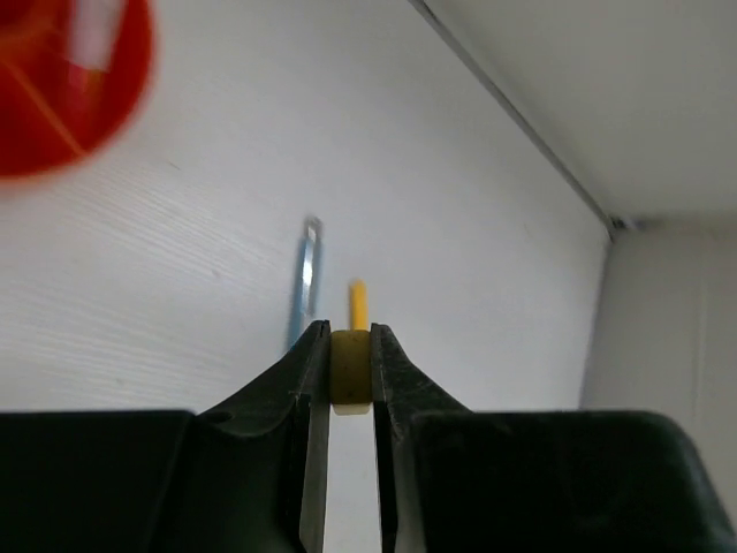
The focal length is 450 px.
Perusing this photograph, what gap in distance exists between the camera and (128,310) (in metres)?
0.289

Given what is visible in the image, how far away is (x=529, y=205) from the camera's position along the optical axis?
615 mm

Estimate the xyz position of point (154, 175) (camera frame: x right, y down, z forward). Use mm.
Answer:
(-144, -71, 298)

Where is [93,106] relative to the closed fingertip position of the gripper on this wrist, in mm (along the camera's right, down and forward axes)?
(-132, -103, 71)

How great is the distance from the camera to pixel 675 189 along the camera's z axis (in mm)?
690

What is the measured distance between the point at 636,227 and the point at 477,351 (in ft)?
1.714

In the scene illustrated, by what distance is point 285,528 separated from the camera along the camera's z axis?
0.073 metres

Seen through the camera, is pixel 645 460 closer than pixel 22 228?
Yes

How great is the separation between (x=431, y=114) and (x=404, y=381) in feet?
1.436

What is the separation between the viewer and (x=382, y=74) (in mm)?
432

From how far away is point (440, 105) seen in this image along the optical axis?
19.23 inches

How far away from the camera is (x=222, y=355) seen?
0.332m

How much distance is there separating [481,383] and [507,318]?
0.093m

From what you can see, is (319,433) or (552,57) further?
(552,57)

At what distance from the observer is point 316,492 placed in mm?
95

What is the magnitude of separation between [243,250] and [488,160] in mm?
342

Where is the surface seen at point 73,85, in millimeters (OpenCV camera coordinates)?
(-139, -92, 208)

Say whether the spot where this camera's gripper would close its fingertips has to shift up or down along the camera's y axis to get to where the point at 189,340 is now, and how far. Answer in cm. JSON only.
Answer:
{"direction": "down", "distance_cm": 2.4}

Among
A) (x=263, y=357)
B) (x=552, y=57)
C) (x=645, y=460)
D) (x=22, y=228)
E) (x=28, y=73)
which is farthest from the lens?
(x=552, y=57)

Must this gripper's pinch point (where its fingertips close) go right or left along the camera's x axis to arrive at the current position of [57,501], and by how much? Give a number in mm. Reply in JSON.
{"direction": "left", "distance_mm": 16}

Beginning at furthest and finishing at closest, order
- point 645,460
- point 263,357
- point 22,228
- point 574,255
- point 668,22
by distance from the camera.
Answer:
point 574,255, point 668,22, point 263,357, point 22,228, point 645,460

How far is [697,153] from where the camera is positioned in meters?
0.599

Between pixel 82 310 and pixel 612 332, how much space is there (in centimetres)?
82.9

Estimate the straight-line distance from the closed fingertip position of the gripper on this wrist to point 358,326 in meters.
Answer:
0.262

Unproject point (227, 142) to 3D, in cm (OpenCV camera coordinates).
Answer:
(-10.6, -10.4, 33.0)

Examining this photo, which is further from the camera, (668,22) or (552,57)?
(552,57)

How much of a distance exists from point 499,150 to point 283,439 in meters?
0.564
